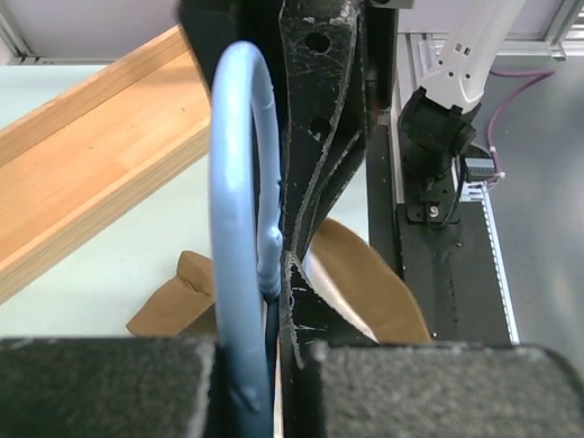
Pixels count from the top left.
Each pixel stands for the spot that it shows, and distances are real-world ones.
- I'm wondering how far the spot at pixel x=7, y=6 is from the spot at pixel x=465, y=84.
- about 83.7cm
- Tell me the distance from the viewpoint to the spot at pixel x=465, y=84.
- about 49.2cm
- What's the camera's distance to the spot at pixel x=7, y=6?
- about 80.2cm
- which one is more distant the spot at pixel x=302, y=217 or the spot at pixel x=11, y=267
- the spot at pixel x=11, y=267
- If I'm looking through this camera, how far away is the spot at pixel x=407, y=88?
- about 74.2cm
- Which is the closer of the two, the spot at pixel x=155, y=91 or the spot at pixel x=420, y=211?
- the spot at pixel x=420, y=211
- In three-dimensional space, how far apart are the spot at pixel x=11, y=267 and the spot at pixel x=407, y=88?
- about 65.1cm
